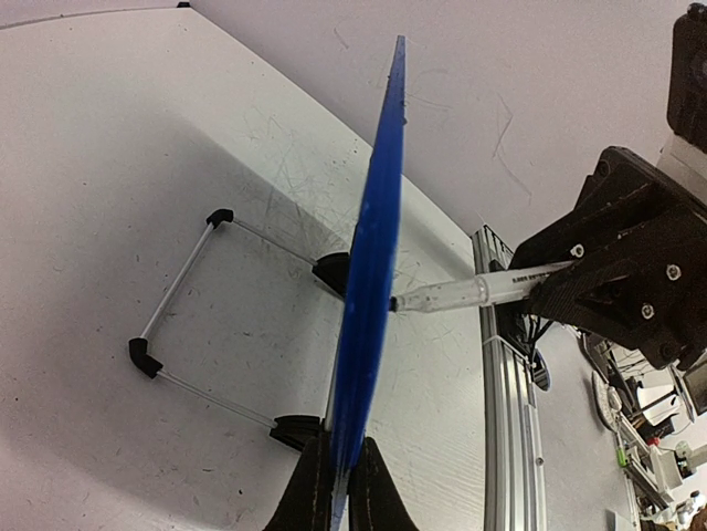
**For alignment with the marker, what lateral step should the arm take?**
2 inches to the right

